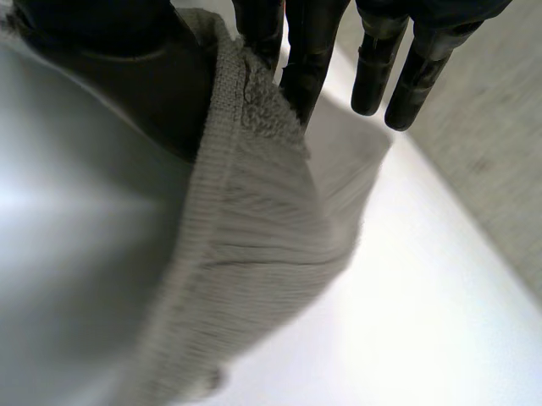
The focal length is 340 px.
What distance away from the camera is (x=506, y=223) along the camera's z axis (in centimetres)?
61.1

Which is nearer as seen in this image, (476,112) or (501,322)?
(501,322)

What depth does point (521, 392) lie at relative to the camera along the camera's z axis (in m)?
0.356

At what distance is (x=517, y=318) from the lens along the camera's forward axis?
48.5cm

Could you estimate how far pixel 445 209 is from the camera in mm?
575

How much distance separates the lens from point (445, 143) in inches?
25.98

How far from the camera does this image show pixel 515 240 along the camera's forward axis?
0.605 m

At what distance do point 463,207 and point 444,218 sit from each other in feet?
0.488

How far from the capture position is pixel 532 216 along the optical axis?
586mm

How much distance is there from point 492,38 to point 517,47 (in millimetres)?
44

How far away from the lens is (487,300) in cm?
45.2

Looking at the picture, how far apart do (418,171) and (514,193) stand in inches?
6.96

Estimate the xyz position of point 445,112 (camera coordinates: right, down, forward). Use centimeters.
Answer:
(35.0, -17.4, 65.2)

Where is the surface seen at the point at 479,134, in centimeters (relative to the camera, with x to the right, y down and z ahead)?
(39.8, -12.5, 62.1)

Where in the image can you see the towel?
(229, 229)

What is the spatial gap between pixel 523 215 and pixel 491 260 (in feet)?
0.351

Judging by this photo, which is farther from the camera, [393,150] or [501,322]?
[393,150]
